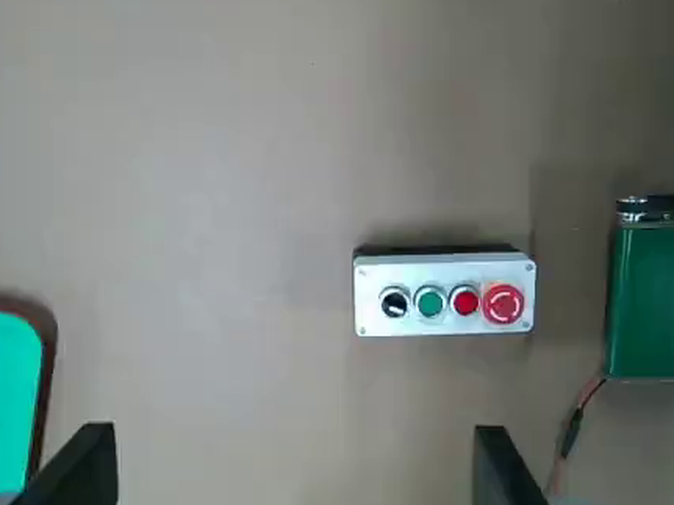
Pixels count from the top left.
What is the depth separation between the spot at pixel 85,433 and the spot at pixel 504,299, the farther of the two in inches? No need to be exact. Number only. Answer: 17
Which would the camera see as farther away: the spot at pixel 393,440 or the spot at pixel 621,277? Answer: spot at pixel 393,440
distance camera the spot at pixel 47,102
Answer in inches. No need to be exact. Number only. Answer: 23
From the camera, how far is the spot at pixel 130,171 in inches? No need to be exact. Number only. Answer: 24
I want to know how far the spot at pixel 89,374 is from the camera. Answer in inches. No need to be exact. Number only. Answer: 26
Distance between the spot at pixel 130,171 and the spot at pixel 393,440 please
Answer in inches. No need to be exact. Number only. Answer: 16
